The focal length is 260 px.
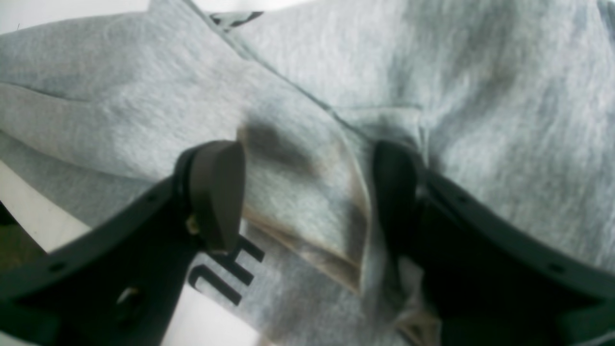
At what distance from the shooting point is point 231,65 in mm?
132

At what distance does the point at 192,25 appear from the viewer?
13.4 cm

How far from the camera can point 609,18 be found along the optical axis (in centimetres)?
8.6

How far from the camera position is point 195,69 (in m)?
0.14
